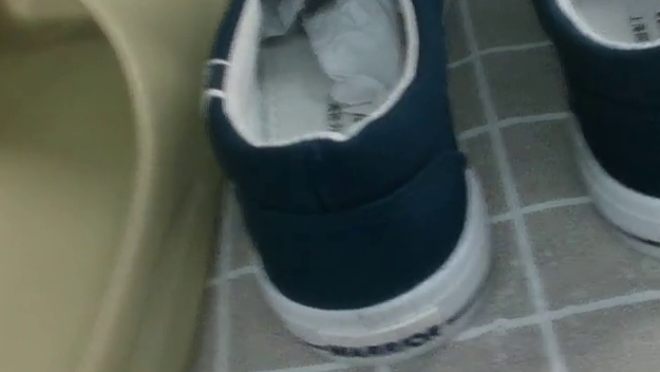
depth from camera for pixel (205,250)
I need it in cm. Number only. 32.9
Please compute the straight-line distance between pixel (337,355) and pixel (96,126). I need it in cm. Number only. 14.3
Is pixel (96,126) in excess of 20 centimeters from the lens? yes
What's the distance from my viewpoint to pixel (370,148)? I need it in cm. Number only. 24.1
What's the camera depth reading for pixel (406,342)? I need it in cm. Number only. 27.8
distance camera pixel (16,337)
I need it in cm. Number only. 31.3
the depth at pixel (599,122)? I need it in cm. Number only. 26.2
